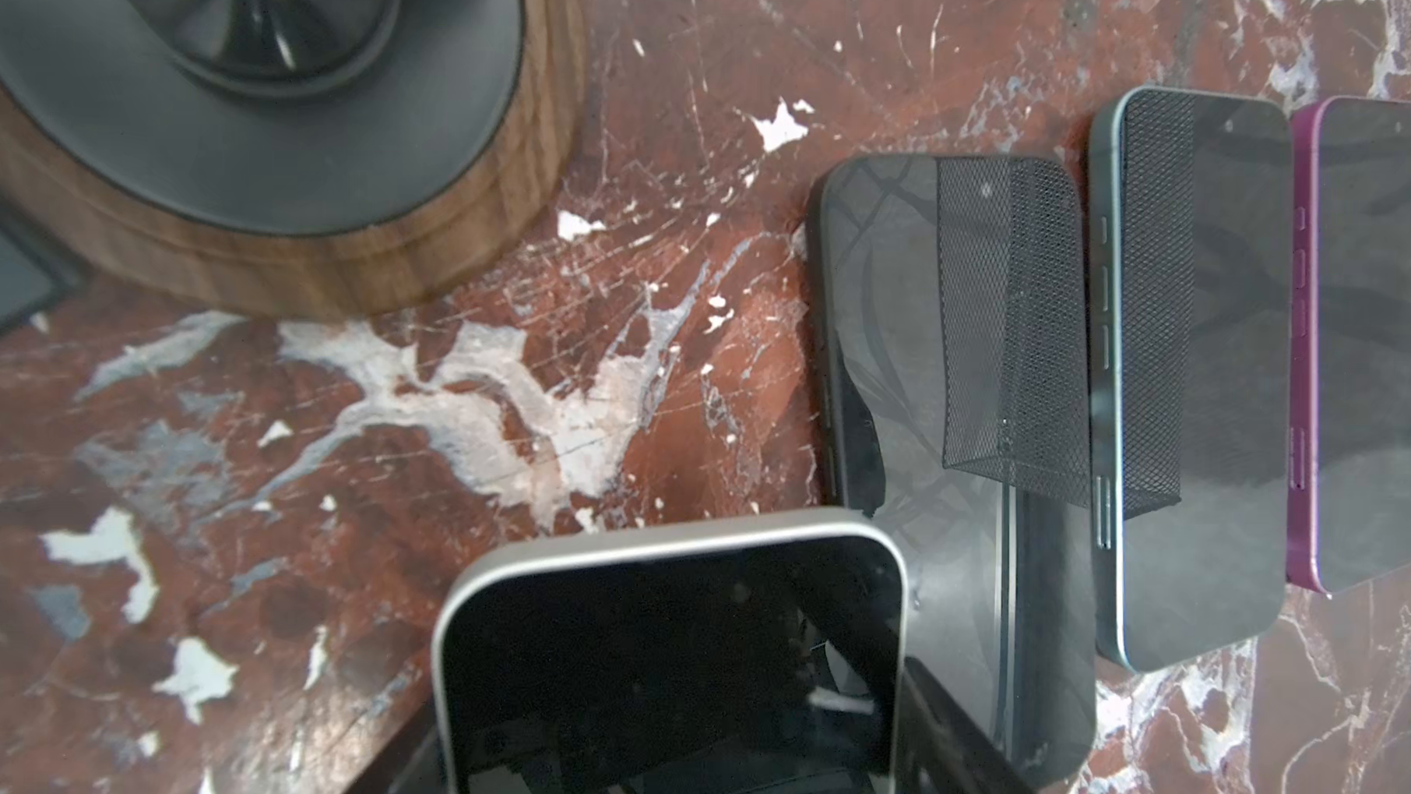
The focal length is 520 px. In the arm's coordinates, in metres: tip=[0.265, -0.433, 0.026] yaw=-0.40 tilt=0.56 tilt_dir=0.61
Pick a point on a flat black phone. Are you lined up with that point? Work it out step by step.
Flat black phone: pixel (959, 411)
Spot straight below the gripper: (664, 652)
Gap right in the image: about 0.068 m
Gap up in the image: about 0.046 m
Image right, in the arm's axes = (cos(yaw), sin(yaw)) = (cos(-0.40), sin(-0.40)) = (0.921, -0.389)
Image up, in the arm's axes = (-sin(yaw), cos(yaw)) = (0.389, 0.921)
Move = gap right * image right + gap up * image up = 0.068 * (0.921, -0.389) + 0.046 * (0.389, 0.921) = (0.081, 0.016) m
Target = tip + move = (0.265, -0.433) + (0.081, 0.016) = (0.346, -0.417) m
Length of the move = sqrt(0.081^2 + 0.016^2) = 0.083 m
Lined up (within 0.02 m)? 0.083 >= 0.02, so no
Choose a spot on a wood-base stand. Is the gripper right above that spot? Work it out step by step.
Wood-base stand: pixel (288, 193)
Spot straight below the gripper: (664, 652)
Gap right in the image: about -0.062 m
Gap up in the image: about 0.079 m
Image right, in the arm's axes = (cos(yaw), sin(yaw)) = (cos(-0.40), sin(-0.40)) = (0.921, -0.389)
Image up, in the arm's axes = (-sin(yaw), cos(yaw)) = (0.389, 0.921)
Move = gap right * image right + gap up * image up = -0.062 * (0.921, -0.389) + 0.079 * (0.389, 0.921) = (-0.026, 0.097) m
Target = tip + move = (0.265, -0.433) + (-0.026, 0.097) = (0.239, -0.336) m
Length of the move = sqrt((-0.026)^2 + 0.097^2) = 0.100 m
Lined up (within 0.02 m)? 0.100 >= 0.02, so no
